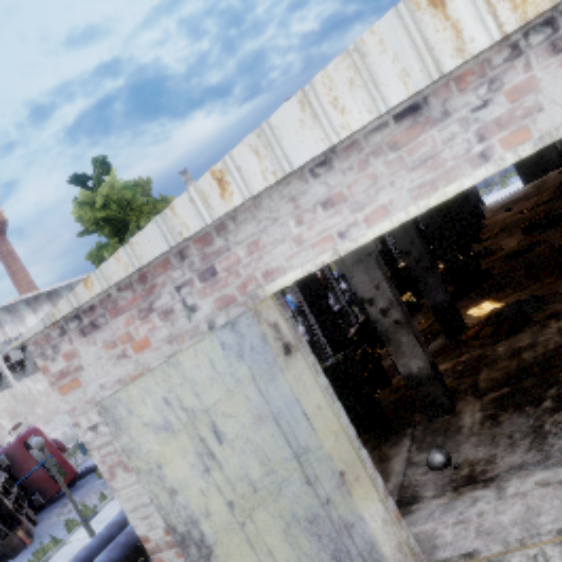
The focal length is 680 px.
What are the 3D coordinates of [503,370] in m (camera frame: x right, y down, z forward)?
(4.40, 1.88, 14.30)

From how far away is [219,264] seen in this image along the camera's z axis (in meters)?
8.04

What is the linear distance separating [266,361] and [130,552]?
19.9 ft

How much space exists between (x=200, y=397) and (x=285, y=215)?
233 centimetres

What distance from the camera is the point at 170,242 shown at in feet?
25.9

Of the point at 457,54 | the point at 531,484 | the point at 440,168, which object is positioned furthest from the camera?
the point at 531,484

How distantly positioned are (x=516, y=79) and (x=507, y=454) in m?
5.69

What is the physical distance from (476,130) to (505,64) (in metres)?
0.60

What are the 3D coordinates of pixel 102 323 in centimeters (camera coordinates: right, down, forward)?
(-234, 56, 862)

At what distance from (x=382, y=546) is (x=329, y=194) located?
3.99 m

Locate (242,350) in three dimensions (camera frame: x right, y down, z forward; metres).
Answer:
(-0.43, 0.77, 7.22)

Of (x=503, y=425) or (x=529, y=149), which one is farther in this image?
(x=503, y=425)

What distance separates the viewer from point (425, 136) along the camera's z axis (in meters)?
7.22

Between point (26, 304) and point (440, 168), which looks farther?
point (26, 304)

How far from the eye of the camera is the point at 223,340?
708 centimetres

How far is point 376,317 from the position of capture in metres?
13.3

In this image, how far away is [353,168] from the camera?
7456mm

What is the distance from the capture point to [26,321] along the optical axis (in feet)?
134

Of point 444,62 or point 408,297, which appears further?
point 408,297

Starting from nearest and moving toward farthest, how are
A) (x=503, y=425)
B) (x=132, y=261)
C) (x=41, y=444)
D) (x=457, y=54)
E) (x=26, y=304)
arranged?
(x=457, y=54) < (x=132, y=261) < (x=503, y=425) < (x=41, y=444) < (x=26, y=304)

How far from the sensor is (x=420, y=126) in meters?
7.21

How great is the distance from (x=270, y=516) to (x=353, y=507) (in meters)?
1.29

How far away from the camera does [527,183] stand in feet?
172
